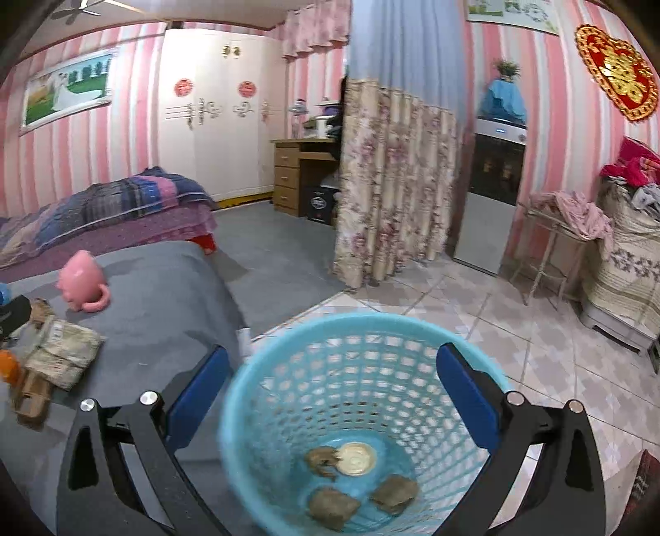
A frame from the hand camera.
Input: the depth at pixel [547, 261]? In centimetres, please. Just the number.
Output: 125.8
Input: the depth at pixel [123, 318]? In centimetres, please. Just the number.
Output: 23.9
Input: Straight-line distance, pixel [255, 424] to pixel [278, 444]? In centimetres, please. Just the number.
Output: 7.6
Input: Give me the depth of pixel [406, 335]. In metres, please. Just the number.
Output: 0.272
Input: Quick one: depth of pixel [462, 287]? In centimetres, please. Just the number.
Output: 132.1
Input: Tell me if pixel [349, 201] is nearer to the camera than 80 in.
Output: Yes
